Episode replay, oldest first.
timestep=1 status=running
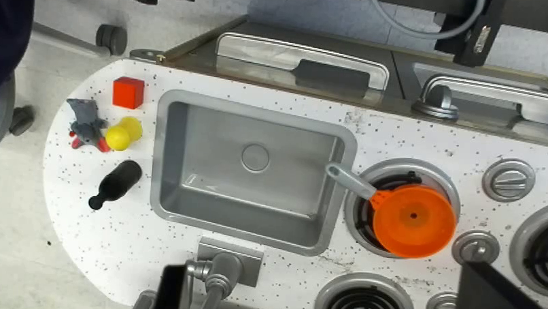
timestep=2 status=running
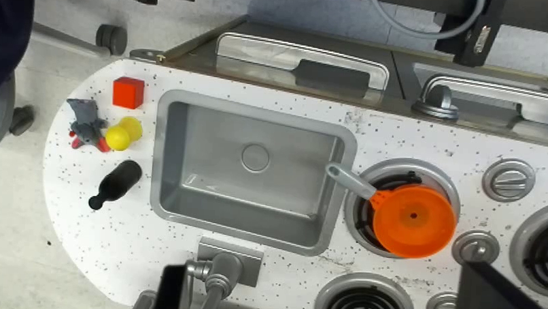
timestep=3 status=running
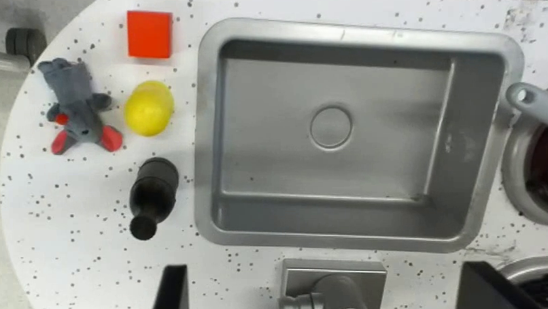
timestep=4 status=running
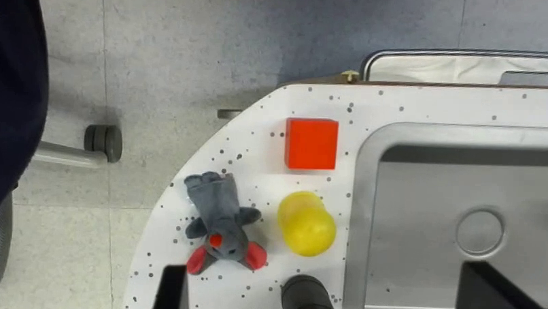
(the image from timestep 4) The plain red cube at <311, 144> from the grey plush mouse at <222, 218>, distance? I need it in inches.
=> The grey plush mouse at <222, 218> lies at a distance from the plain red cube at <311, 144> of about 2.8 inches.
